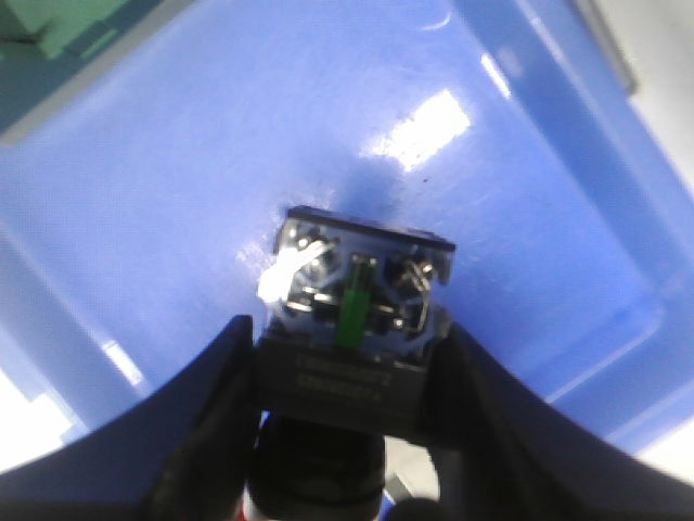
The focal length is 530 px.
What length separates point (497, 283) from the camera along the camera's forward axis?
23.9cm

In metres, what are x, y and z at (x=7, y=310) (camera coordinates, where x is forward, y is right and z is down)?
(0.233, -0.148, 0.032)

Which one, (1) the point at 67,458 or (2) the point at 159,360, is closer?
(1) the point at 67,458

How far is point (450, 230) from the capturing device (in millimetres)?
237

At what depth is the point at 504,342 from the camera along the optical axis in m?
0.243

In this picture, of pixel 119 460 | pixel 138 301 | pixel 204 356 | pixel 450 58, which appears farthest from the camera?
pixel 138 301

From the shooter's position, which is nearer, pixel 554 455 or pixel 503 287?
pixel 554 455

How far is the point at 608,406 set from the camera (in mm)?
229

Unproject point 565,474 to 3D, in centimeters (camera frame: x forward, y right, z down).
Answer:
(6.5, 2.6, 2.9)

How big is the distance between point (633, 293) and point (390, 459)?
0.128 meters

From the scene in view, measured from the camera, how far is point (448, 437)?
0.103m

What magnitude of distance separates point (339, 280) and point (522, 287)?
0.154 meters

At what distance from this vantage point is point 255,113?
9.28 inches

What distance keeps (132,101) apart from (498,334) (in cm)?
19.4

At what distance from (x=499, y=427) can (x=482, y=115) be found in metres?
0.174

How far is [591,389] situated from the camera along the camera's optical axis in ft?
0.788

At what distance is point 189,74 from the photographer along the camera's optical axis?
235 millimetres

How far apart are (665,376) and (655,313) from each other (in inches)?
1.06

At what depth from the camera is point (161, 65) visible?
0.234 meters

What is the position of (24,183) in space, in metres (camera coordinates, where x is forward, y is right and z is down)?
(0.244, -0.147, -0.024)

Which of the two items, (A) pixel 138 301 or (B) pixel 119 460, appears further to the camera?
(A) pixel 138 301

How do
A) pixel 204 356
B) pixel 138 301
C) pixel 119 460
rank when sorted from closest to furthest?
pixel 119 460, pixel 204 356, pixel 138 301

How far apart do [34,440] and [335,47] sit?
0.237 metres
